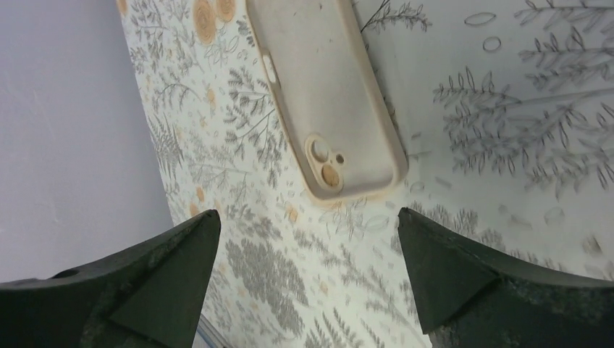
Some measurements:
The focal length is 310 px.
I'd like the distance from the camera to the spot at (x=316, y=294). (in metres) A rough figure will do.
0.27 metres
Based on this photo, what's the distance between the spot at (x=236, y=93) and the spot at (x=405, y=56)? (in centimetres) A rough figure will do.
16 centimetres
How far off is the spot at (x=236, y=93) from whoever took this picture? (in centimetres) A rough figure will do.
27 centimetres
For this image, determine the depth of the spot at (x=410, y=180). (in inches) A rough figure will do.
7 inches
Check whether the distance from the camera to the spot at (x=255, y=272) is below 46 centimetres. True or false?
true
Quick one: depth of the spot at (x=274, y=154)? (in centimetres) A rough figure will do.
26 centimetres
